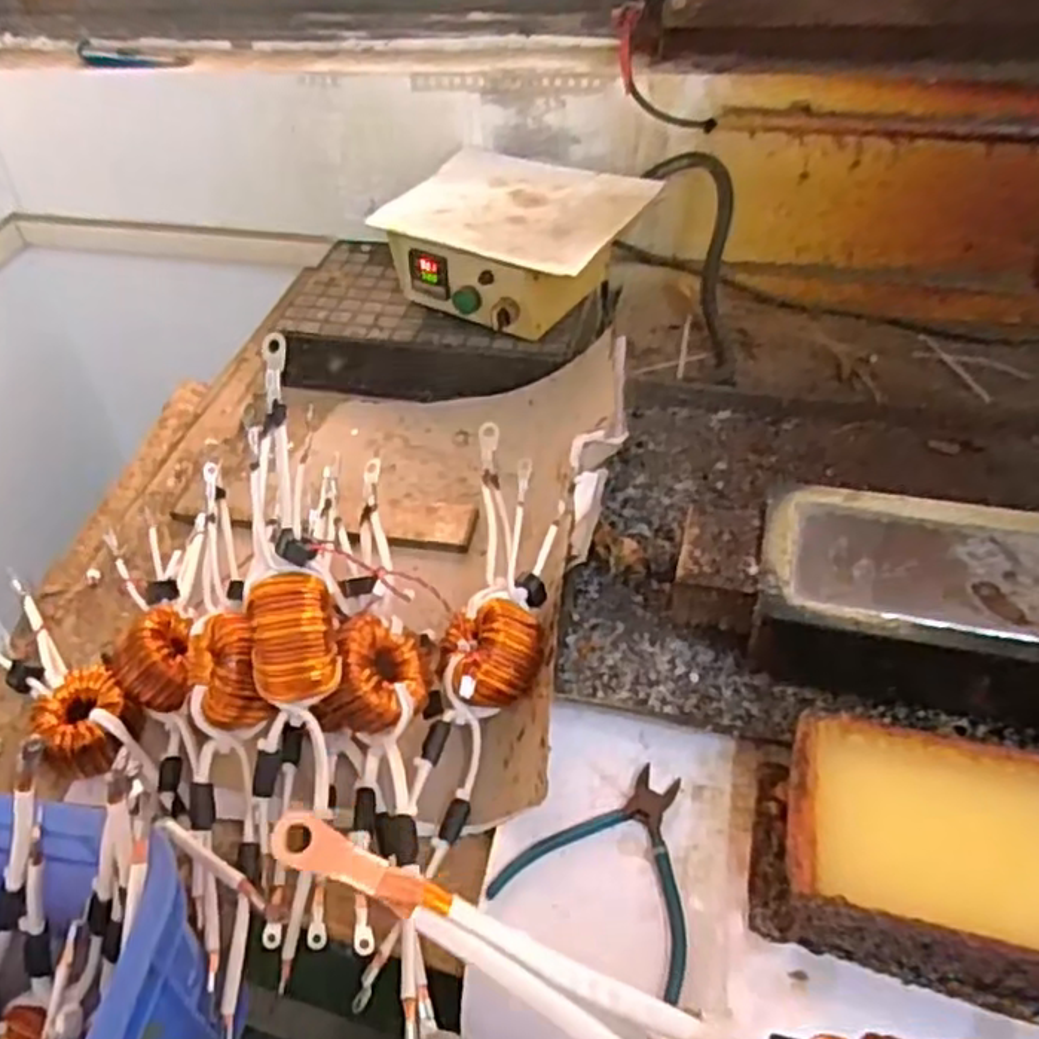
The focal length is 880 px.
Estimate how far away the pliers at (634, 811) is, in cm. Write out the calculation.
Opposite edges: (674, 779), (673, 1005)
Actual size across the view ≈ 14.9 cm
Size in pixels = √((674 − 673)² + (1005 − 779)²) = 226 px
Depth = focal length × actual size ÷ size in pixels = 880 × 14.9 ÷ 226 = 58.0 cm
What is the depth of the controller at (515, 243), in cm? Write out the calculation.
Opposite edges: (365, 218), (609, 261)
Actual size across the view ≈ 27.2 cm
Size in pixels = √((609 − 365)² + (261 − 218)²) = 248 px
Depth = focal length × actual size ÷ size in pixels = 880 × 27.2 ÷ 248 = 96.5 cm
